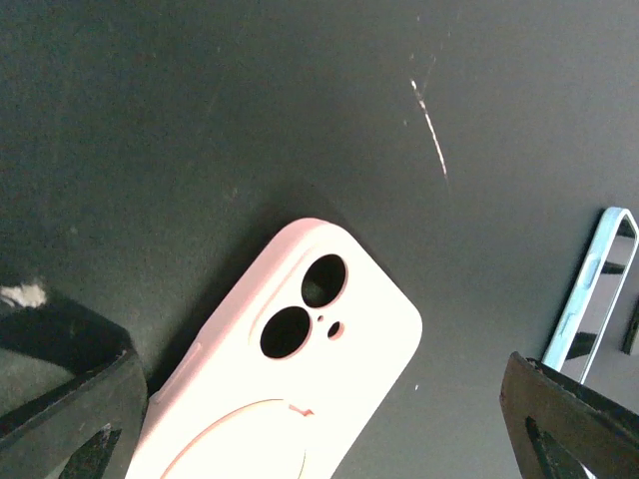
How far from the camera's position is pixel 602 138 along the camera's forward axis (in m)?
0.24

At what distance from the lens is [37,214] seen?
0.253ft

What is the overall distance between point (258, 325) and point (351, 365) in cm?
4.1

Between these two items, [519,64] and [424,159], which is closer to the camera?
[424,159]

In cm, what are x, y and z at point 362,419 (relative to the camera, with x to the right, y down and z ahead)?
(1.5, 6.2, 13.6)

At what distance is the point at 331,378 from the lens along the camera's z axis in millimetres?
122

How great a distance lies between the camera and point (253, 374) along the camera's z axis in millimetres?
103

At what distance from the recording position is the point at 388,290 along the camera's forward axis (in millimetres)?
128

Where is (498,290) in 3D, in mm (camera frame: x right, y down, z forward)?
(95, 26, 208)

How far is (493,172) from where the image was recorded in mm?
175

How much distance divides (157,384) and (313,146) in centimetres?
7.7

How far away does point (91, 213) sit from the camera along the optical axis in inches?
3.26

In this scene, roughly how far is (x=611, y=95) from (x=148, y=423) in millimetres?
292

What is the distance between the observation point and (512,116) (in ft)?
0.57

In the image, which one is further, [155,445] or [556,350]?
[556,350]

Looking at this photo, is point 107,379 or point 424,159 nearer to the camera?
point 107,379

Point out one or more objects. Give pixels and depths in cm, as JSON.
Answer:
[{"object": "pink phone", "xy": [290, 399], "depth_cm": 11.3}]
